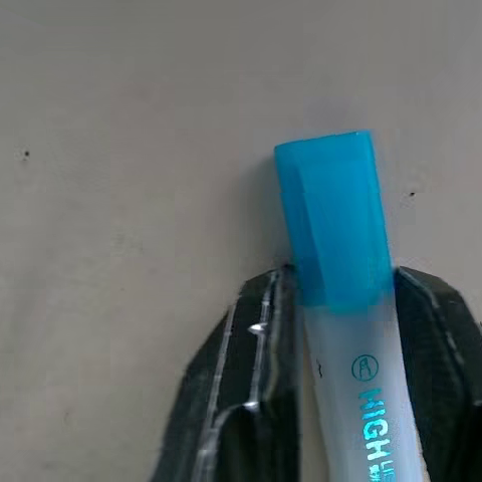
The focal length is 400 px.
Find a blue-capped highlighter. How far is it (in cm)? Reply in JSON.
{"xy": [330, 200], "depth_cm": 8.7}
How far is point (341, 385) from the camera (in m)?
0.095
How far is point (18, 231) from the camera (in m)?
0.089
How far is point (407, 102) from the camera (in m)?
0.104
